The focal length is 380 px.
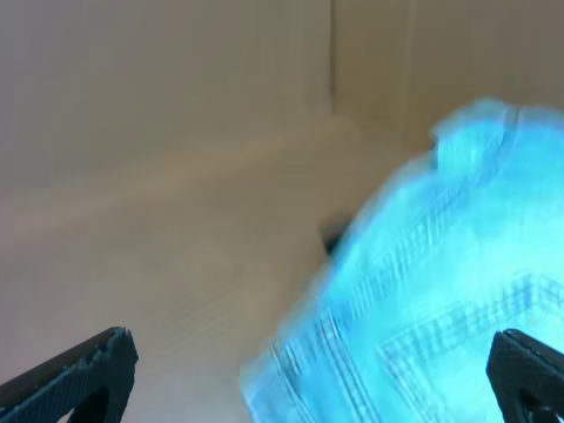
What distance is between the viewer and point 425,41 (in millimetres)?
516

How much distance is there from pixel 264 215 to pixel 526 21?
0.38 m

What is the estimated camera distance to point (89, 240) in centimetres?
46.3

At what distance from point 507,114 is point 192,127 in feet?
1.46

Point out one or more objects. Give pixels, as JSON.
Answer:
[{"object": "stitched pocket", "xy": [503, 317]}]

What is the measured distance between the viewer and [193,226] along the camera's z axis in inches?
18.83

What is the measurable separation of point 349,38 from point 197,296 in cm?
47.7

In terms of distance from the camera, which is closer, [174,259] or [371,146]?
[174,259]

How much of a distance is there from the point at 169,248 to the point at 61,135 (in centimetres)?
21.0

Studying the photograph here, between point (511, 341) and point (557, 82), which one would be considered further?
point (557, 82)

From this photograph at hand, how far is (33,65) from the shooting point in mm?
447

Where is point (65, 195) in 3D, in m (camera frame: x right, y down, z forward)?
(-0.285, -0.021, 0.524)

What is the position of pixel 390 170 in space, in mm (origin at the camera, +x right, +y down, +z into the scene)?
(162, -60, 557)

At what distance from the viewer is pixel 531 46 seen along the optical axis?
0.41 metres

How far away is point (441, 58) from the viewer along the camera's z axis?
0.51m

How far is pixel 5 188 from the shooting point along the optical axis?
1.637ft

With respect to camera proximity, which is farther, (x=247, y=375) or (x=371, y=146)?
(x=371, y=146)

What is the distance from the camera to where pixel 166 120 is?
56.9cm
